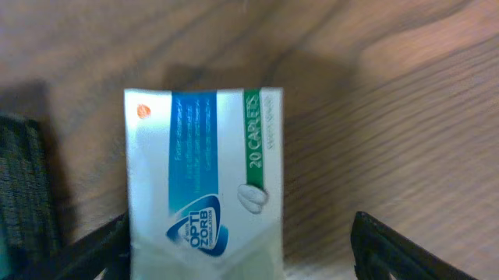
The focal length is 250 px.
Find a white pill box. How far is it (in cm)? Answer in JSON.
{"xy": [205, 135], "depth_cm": 7.7}
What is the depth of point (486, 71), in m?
0.116
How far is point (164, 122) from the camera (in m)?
0.077
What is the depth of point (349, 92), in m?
0.112
